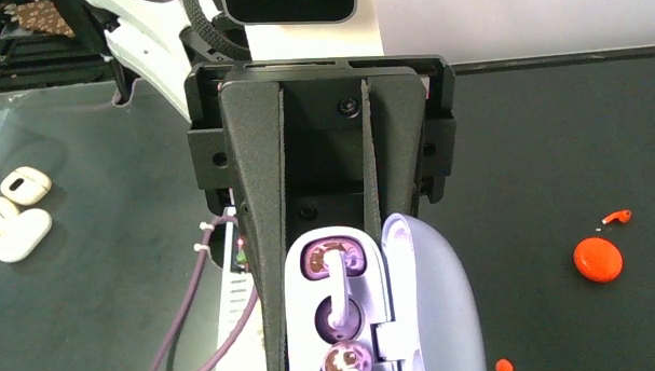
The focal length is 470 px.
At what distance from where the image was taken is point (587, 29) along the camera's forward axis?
0.721 m

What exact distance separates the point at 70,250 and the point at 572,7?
776 mm

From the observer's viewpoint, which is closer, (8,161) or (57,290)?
(57,290)

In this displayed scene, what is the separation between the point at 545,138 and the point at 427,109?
49.7cm

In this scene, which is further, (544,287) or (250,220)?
(544,287)

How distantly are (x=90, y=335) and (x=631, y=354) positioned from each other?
55.9 centimetres

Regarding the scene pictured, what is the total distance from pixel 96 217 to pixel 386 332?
567 mm

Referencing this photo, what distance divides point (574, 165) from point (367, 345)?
22.11 inches

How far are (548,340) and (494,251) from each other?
107 mm

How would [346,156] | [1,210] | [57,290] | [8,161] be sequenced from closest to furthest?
[346,156], [57,290], [1,210], [8,161]

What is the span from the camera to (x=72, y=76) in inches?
29.67

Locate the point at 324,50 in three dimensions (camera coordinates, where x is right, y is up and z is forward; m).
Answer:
(-0.001, 0.048, 0.164)

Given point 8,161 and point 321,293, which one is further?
point 8,161

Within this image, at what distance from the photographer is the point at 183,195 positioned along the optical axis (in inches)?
23.86

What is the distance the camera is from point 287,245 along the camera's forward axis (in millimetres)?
143

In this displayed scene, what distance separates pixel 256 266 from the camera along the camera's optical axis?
5.58 inches

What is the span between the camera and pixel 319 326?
12.0 cm

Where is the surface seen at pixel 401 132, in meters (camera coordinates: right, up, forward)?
(0.024, 0.017, 0.147)

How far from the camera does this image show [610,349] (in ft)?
1.499

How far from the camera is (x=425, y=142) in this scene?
180 millimetres

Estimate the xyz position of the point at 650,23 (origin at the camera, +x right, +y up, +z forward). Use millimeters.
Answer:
(532, 268, 712)

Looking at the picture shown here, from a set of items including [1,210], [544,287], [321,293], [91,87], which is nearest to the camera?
[321,293]

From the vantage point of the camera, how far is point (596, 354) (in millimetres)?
456
